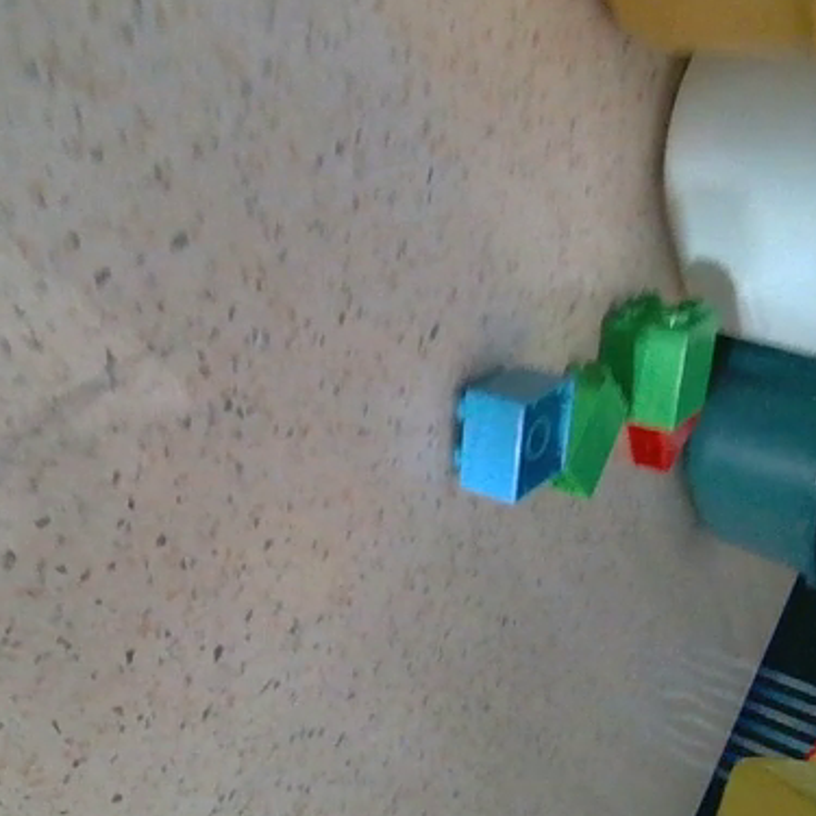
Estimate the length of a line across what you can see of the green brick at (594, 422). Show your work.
Physical size ~ 4.7 cm
Endpoints: (581, 497), (604, 366)
Size in pixels = sqrt((604 - 581)**2 + (497 - 366)**2) = 133 px
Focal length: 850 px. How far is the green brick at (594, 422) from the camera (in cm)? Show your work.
Distance = focal length * physical size / size in pixels = 850 * 4.7 / 133 = 30.0 cm
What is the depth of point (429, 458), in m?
0.251
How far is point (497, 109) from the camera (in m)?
0.228
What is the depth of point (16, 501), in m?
0.152
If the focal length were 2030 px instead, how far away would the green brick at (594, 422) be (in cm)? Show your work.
Distance = focal length * physical size / size in pixels = 2030 * 4.7 / 133 = 71.7 cm
